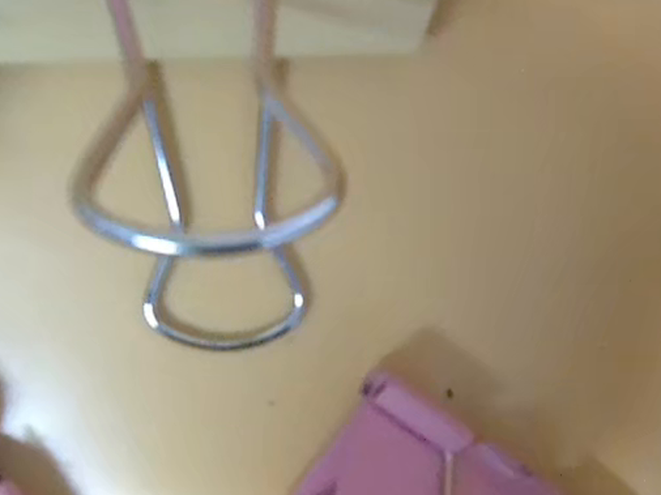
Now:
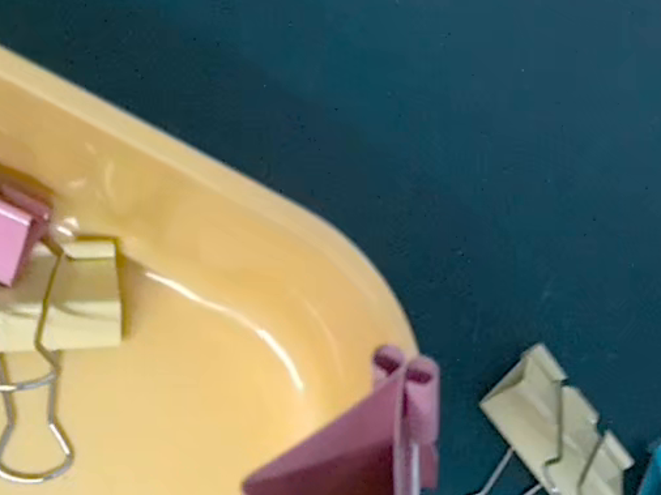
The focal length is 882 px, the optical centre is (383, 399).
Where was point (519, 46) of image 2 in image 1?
out of view
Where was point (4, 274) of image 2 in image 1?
out of view
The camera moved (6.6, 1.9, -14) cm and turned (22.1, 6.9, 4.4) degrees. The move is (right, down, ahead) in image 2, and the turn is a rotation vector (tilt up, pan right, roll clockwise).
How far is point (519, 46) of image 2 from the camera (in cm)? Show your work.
Match in image 1: out of view, so can't triangulate
Estimated depth ≈ 31.3 cm
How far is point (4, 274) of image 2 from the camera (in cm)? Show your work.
Match in image 1: out of view, so can't triangulate
Estimated depth ≈ 23.5 cm
